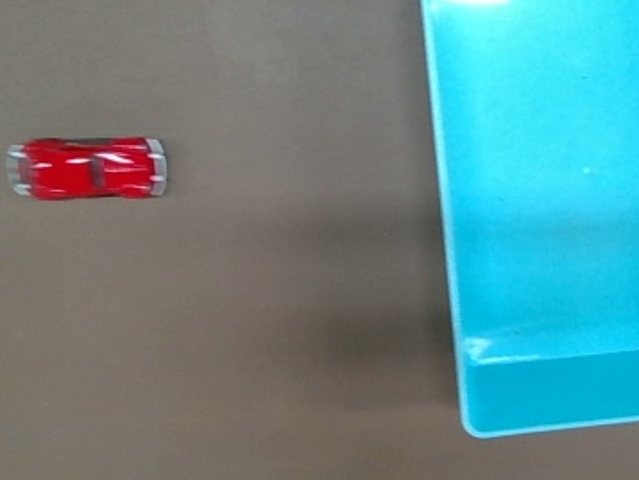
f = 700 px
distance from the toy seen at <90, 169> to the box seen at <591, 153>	0.37 m
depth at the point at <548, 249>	0.53 m
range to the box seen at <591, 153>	0.51 m
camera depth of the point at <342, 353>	0.57 m
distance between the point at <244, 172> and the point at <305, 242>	0.07 m
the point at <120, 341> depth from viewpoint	0.58 m
